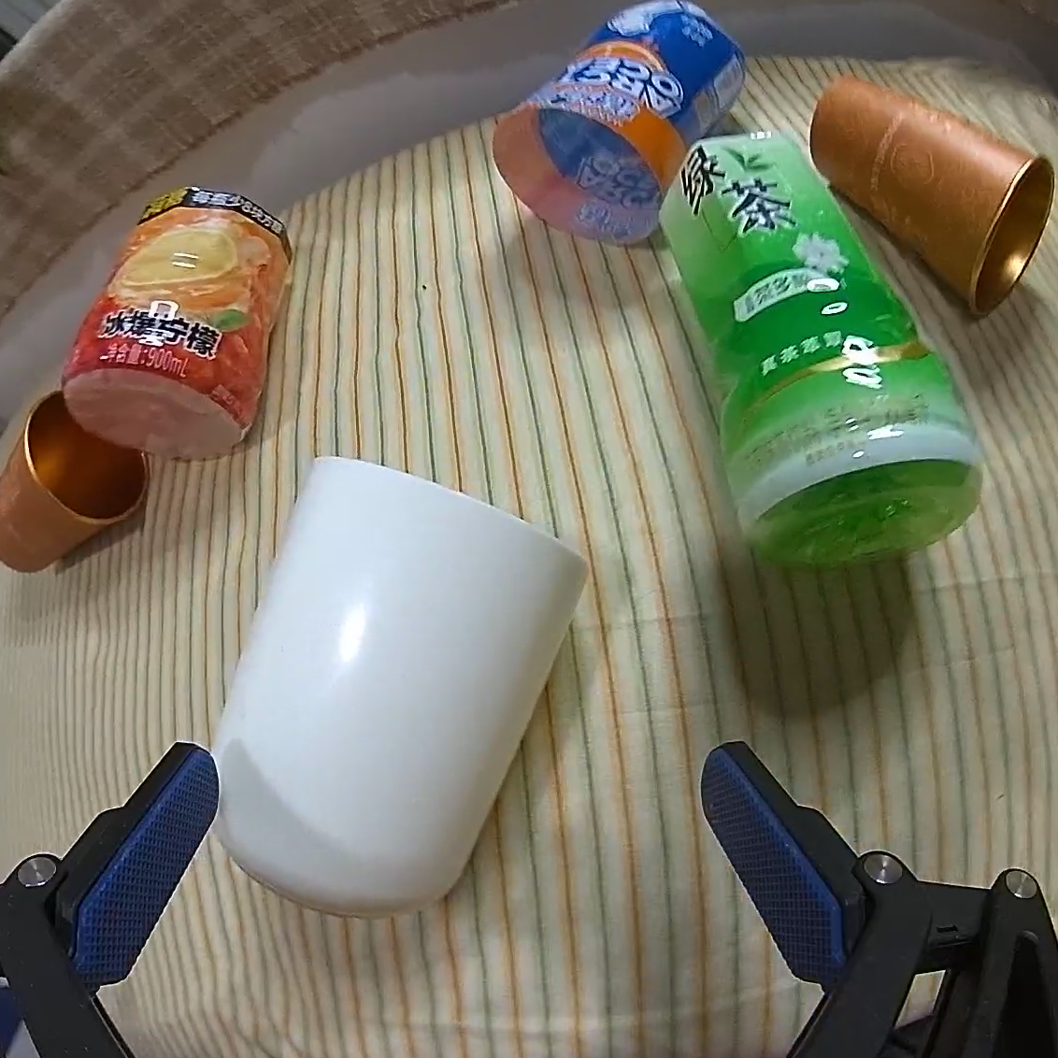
> Which side of the smooth white plastic cup at <393, 680>, right or left in the image, would need padding to protect it from a sideways knock against the copper-coloured cup at <57, 489>?
Left.
> Does the left half of the photo contain more or less of the copper-coloured cup at <57, 489> than the right half?
More.
> If someone denied that the copper-coloured cup at <57, 489> is nearer the camera than the smooth white plastic cup at <393, 680>, would they be right or wrong?
Right.
> With only the camera's flash as light, would the smooth white plastic cup at <393, 680> receive less flash light than the copper-coloured cup at <57, 489>?
No.
